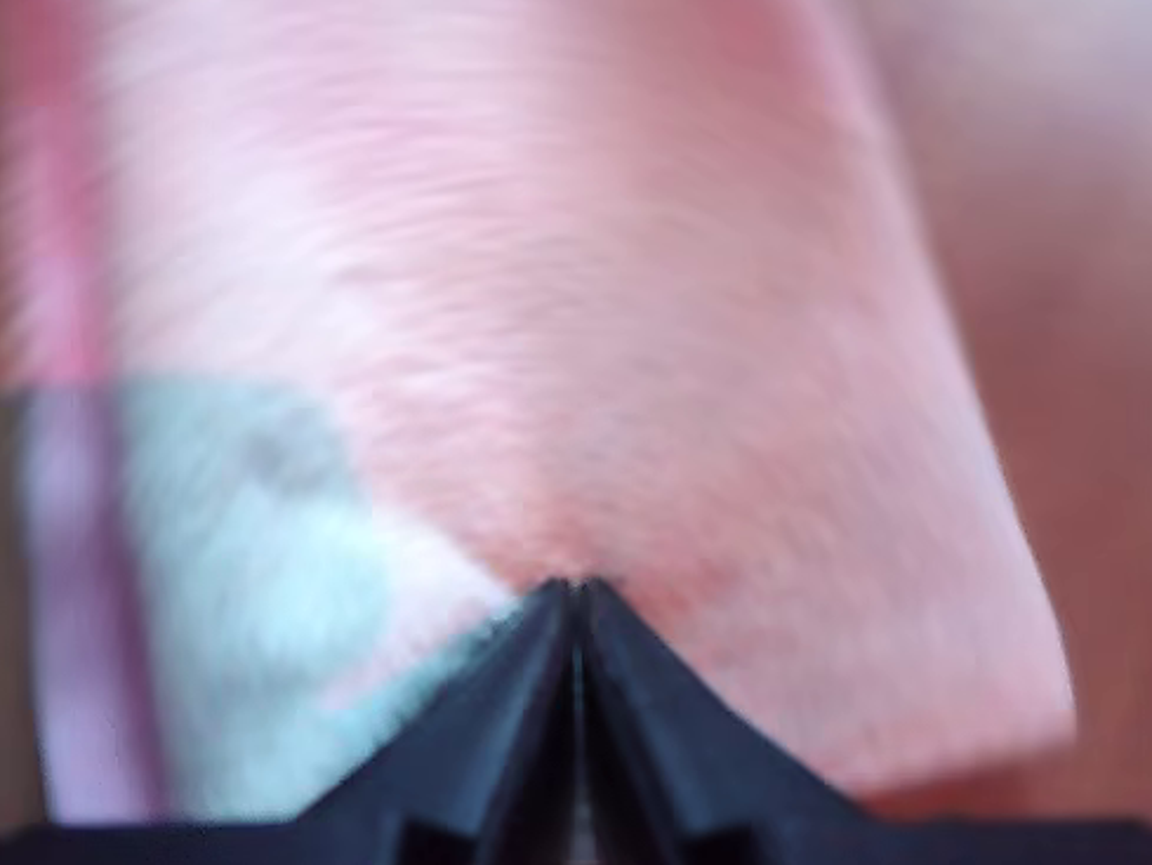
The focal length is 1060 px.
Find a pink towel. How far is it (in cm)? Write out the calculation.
Pixel: (458, 222)
Endpoints: (20, 328), (927, 264)
Span in the image = √((927 − 20)² + (328 − 264)²) = 909 px
True span ≈ 12.9 cm
Distance from the camera = focal length × true span ÷ span in the image = 1060 × 12.9 ÷ 909 = 15.0 cm
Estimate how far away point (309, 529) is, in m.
0.126
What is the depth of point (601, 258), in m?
0.149
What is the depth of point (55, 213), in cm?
13.4
